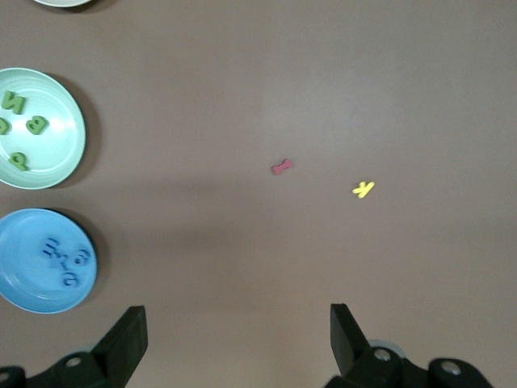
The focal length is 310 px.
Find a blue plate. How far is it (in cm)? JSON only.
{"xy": [47, 254], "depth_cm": 56.8}
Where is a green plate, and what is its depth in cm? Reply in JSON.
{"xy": [42, 125], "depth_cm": 52.5}
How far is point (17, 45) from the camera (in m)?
0.517
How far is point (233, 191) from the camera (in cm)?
55.6
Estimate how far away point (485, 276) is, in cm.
57.9
